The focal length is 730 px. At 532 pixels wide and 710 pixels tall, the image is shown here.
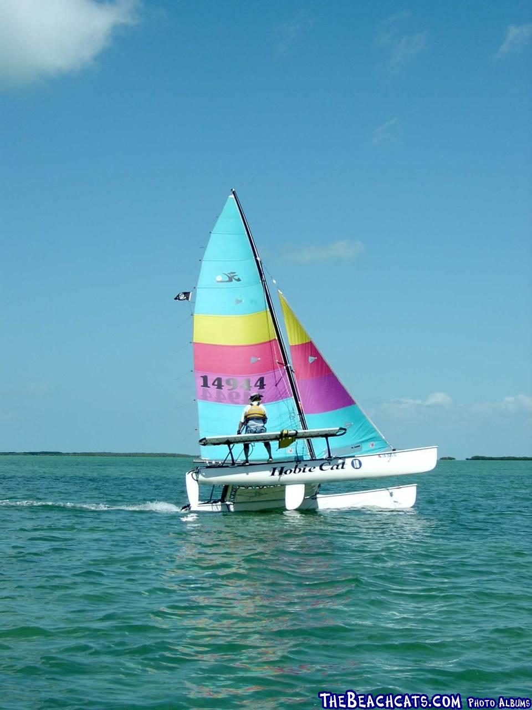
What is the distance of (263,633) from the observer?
10000mm

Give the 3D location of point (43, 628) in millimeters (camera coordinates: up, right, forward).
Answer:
(-3774, -3077, 10164)

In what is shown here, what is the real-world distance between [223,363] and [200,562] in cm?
1176

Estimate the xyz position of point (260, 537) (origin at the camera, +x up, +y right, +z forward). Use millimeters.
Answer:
(-4745, -137, 19156)

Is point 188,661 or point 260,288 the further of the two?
point 260,288

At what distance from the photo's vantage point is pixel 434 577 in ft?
46.2

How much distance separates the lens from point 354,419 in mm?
25641

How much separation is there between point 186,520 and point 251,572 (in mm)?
9837

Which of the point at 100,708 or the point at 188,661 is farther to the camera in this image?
the point at 188,661

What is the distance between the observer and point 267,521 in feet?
74.4

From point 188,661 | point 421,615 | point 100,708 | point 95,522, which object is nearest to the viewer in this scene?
point 100,708

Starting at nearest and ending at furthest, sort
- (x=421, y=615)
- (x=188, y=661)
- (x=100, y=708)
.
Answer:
1. (x=100, y=708)
2. (x=188, y=661)
3. (x=421, y=615)

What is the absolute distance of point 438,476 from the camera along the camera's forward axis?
245ft

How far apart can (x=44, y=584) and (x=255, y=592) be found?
12.4ft

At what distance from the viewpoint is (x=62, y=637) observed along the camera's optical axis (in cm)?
980

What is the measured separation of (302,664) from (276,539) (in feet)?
32.1

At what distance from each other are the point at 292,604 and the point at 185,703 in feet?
13.9

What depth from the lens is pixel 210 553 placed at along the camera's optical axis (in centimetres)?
1656

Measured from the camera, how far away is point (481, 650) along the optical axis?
377 inches

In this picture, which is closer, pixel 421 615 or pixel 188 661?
pixel 188 661

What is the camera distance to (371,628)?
10398mm

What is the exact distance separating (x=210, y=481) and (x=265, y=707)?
16.8m

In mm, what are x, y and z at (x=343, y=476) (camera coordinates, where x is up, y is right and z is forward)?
(-3846, 2455, 23344)
